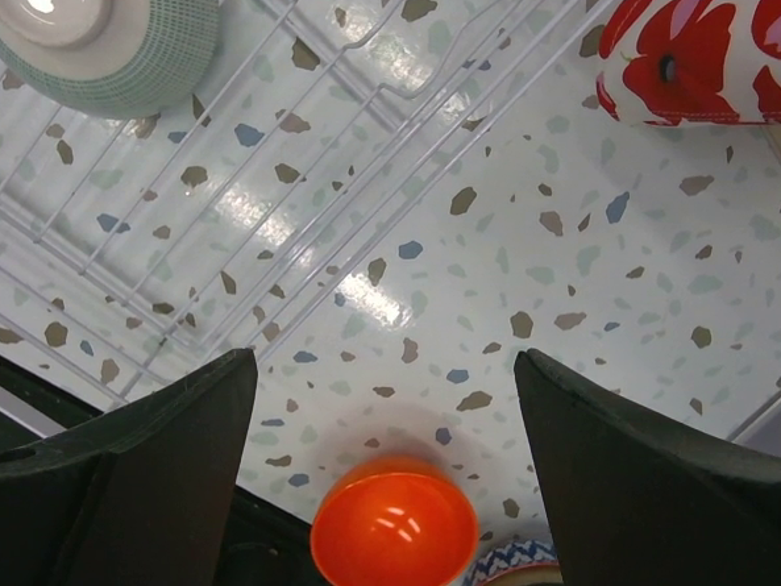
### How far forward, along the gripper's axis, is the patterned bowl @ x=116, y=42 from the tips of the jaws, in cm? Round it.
15 cm or so.

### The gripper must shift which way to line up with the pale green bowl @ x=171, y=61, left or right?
Left for the pale green bowl @ x=171, y=61.

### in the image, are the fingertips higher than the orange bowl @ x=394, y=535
Yep.

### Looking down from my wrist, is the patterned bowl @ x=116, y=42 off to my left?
yep

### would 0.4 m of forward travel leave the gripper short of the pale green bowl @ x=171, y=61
nope

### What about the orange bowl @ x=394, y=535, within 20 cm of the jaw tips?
nope

